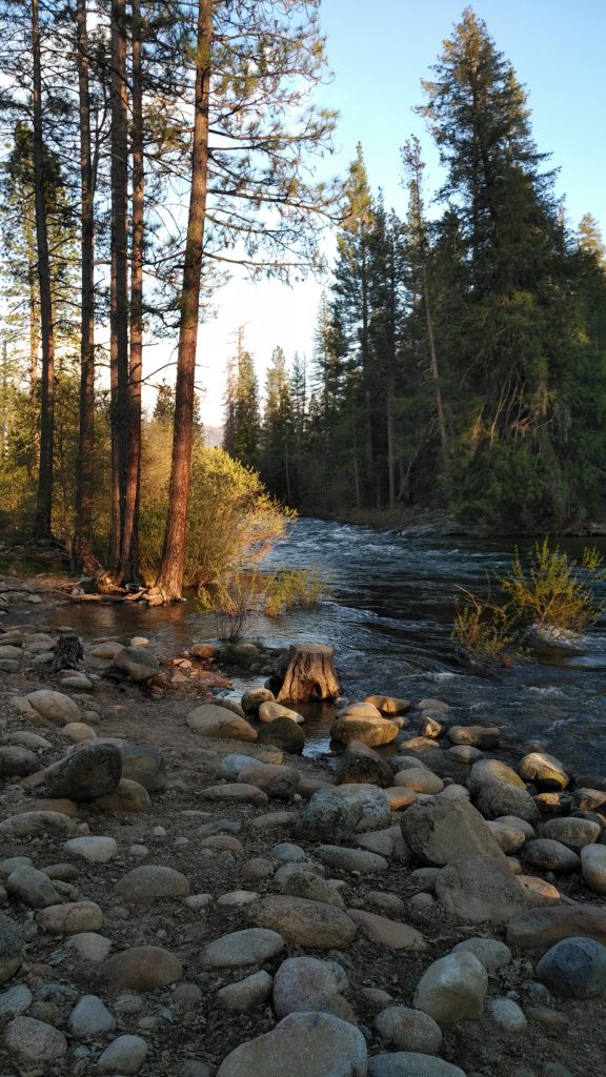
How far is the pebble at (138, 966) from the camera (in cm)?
215.2
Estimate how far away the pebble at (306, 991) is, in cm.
215.4
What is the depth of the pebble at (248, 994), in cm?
209.4
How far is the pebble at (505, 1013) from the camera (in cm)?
219.7
